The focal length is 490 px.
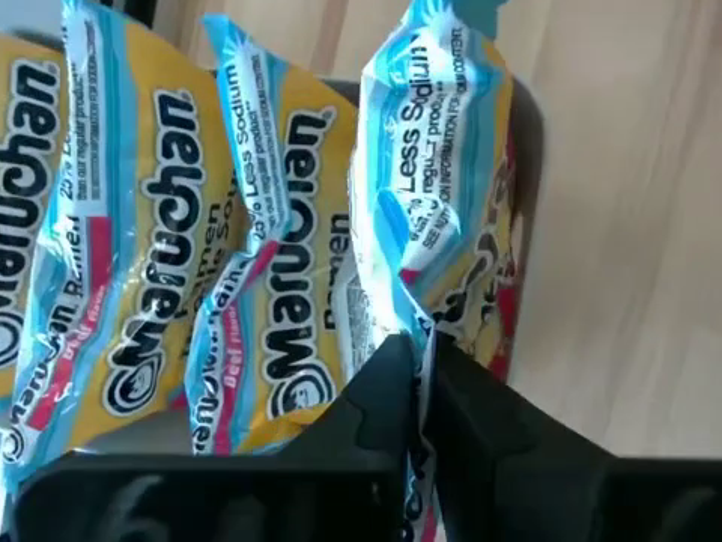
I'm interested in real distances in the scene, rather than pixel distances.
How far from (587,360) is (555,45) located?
13.3cm

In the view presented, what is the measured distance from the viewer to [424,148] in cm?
10.3

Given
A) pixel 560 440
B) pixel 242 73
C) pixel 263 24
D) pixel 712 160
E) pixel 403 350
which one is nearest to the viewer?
pixel 560 440

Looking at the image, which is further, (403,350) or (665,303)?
(665,303)

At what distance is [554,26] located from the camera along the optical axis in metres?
0.201

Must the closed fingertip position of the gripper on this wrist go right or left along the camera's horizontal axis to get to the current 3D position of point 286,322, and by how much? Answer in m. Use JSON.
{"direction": "left", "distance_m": 0.036}

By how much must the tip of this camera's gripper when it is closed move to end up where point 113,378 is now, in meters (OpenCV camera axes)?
(-0.087, 0.012, 0.037)

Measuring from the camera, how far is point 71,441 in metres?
0.144

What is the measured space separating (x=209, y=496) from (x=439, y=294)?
7.4 cm

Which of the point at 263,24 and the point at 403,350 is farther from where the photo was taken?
the point at 263,24

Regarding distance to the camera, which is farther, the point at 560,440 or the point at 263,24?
the point at 263,24

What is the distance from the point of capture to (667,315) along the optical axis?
0.642ft

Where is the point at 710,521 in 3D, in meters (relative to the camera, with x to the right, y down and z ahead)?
(0.026, 0.019, 0.035)

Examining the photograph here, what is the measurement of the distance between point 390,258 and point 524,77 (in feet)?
0.472

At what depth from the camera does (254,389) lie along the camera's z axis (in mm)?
144

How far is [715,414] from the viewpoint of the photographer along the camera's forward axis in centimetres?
19.3

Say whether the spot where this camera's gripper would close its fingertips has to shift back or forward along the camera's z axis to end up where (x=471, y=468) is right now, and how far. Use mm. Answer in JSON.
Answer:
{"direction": "back", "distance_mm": 41}

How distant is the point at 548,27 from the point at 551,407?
6.33 inches

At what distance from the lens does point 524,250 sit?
0.207 meters

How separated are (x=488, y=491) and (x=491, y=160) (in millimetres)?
69

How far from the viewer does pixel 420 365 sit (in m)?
0.091

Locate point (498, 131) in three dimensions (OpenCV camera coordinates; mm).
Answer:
(30, -31, 107)

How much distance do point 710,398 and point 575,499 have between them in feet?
0.654

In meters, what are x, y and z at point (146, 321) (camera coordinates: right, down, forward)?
(-0.063, 0.015, 0.146)

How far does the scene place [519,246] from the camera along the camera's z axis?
20.7 centimetres

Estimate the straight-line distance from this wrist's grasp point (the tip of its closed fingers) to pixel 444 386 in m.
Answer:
0.028

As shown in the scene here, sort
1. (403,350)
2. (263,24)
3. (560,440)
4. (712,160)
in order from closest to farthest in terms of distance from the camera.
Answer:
(560,440), (403,350), (712,160), (263,24)
